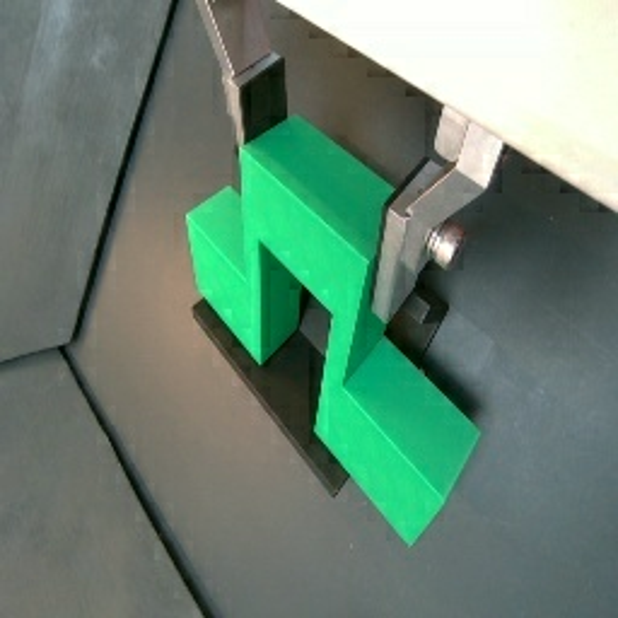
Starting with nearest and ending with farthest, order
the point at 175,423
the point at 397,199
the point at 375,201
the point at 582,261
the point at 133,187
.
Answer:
the point at 397,199 → the point at 375,201 → the point at 582,261 → the point at 175,423 → the point at 133,187

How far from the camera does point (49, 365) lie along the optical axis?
0.36 m

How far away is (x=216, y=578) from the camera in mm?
274

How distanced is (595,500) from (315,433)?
0.13m

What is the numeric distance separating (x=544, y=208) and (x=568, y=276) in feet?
0.08

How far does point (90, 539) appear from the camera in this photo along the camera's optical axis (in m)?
0.29

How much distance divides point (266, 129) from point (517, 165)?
0.393 feet

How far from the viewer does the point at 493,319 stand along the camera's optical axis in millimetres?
183

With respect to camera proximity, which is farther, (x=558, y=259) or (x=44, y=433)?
(x=44, y=433)

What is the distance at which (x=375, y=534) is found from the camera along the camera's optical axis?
21.3cm

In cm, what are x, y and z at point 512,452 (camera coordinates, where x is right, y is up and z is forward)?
(10.1, -5.2, 17.9)

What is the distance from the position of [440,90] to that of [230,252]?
141 mm

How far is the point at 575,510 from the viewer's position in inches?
6.55

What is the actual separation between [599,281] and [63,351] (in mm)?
432

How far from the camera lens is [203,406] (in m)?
0.28

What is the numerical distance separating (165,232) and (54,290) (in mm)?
128

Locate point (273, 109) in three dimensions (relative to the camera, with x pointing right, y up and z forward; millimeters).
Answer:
(-11, 59, 149)

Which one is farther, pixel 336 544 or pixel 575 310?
pixel 336 544

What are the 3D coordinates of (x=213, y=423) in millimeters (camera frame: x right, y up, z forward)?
(-65, -63, 275)

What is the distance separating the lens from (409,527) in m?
0.16

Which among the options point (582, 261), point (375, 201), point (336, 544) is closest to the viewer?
point (375, 201)

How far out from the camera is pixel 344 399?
0.536 ft

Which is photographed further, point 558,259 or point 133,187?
point 133,187
